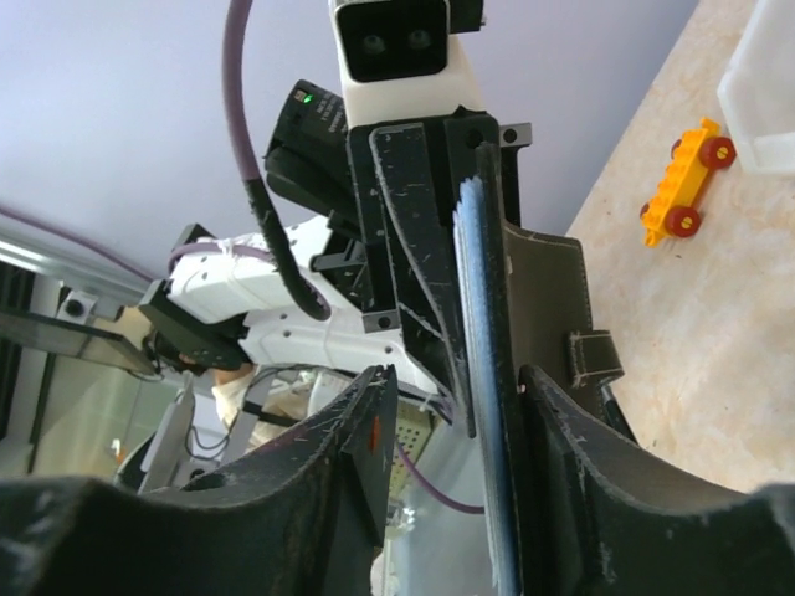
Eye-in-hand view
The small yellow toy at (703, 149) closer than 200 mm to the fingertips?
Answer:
No
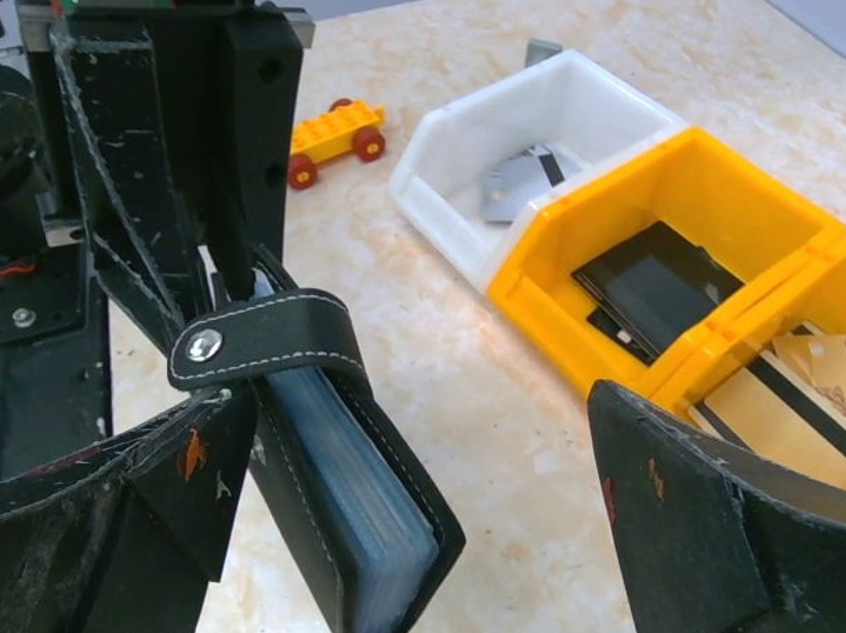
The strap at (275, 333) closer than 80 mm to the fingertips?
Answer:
Yes
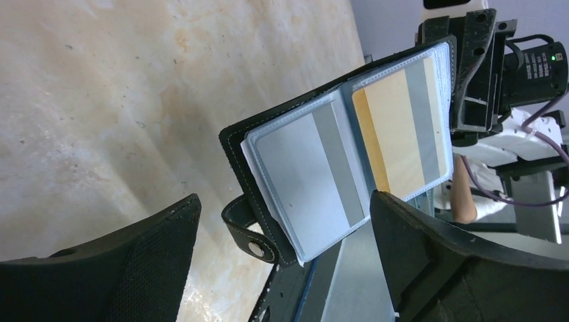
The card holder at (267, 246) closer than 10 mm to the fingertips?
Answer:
No
